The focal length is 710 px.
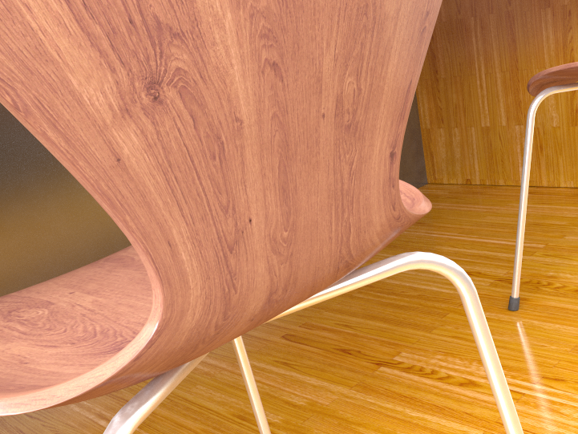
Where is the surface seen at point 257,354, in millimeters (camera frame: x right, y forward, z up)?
(-54, 1222, -238)

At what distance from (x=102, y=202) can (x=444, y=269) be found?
0.27 meters

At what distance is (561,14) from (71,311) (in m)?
1.59

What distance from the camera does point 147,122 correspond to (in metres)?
0.30

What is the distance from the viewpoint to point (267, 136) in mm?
343

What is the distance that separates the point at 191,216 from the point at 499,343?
0.89 m

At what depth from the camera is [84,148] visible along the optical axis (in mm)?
279

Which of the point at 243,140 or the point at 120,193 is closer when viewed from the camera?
the point at 120,193

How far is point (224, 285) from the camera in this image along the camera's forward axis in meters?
0.35

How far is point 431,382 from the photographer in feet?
3.39

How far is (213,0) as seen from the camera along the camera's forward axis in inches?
11.8

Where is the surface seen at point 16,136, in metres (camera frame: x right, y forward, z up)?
(-0.49, 1.27, 0.14)

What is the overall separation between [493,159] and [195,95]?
1.79 meters

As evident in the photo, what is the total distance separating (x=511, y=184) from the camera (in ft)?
6.46

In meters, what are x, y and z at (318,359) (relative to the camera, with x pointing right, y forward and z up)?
(0.05, 1.16, -0.23)

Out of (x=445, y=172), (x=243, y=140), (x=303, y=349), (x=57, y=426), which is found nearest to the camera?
(x=243, y=140)

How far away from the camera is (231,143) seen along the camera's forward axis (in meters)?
0.33

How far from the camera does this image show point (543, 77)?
1.10m

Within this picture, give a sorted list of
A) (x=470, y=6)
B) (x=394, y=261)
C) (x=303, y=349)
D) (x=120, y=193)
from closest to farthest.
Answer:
1. (x=120, y=193)
2. (x=394, y=261)
3. (x=303, y=349)
4. (x=470, y=6)

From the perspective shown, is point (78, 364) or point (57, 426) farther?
point (57, 426)

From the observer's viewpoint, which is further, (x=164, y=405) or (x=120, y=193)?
(x=164, y=405)

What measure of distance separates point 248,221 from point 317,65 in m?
0.08

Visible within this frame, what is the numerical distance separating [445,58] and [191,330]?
1792mm
